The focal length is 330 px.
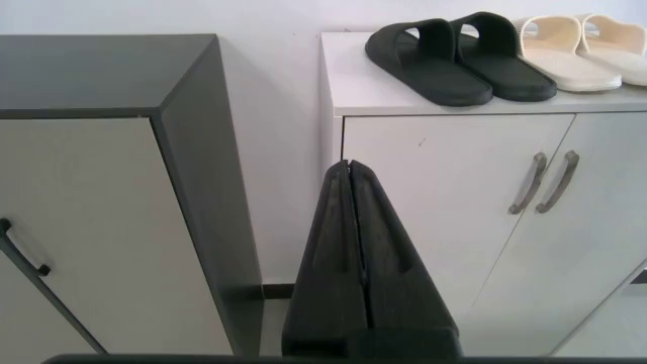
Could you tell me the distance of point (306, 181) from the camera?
2.270 ft

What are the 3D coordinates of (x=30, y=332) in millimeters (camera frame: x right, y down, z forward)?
(-472, 231, 524)

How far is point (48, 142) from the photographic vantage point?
1.066 feet

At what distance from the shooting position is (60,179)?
350mm

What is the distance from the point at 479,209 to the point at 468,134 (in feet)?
0.399

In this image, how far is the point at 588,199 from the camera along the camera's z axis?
0.432 metres

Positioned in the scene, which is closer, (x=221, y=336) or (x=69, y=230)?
(x=69, y=230)

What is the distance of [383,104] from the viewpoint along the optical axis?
1.083 ft

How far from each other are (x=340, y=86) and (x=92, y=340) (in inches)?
23.08

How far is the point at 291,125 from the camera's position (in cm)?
60.7

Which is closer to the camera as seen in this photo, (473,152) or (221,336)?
(473,152)

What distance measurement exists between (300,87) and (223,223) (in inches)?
10.26

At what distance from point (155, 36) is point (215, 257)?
0.328 metres

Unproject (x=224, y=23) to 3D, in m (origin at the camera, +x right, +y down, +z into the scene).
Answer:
(-0.149, -0.247, 0.491)

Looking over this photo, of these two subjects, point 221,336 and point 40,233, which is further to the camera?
point 221,336

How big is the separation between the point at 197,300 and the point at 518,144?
0.490m

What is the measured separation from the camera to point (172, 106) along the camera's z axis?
0.345 metres

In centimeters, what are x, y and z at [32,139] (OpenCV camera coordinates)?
(-29.0, -4.9, 32.4)

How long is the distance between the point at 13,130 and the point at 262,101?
335 millimetres

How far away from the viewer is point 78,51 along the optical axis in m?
0.415

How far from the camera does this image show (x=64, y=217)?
38.3 cm
